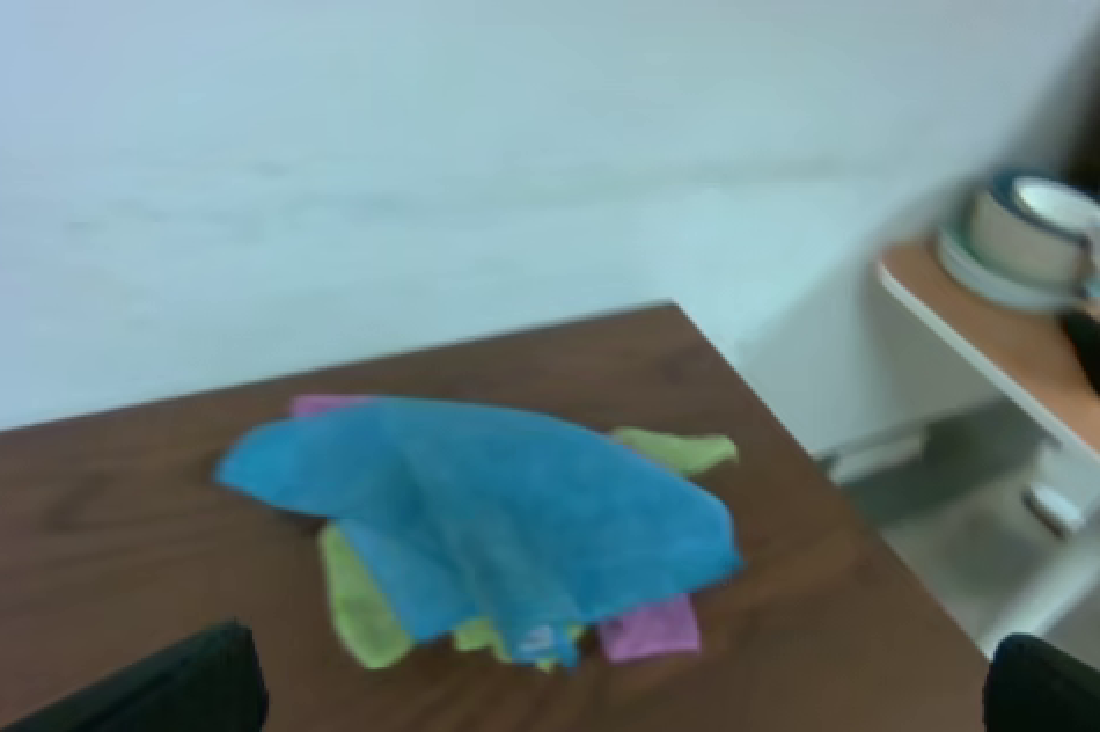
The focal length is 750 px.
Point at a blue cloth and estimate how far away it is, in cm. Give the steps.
Position in the image: (517, 524)
Edges: (217, 477), (727, 574)
Apparent span = √((727 − 217)² + (574 − 477)²) = 519 px
Physical span ≈ 36.1 cm
Distance from the camera = focal length × physical span / apparent span = 750 × 36.1 / 519 = 52.2 cm
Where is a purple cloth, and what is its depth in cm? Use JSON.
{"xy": [656, 628], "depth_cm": 50.2}
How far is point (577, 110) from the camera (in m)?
0.586
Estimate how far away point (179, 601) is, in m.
0.461
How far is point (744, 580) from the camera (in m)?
0.551
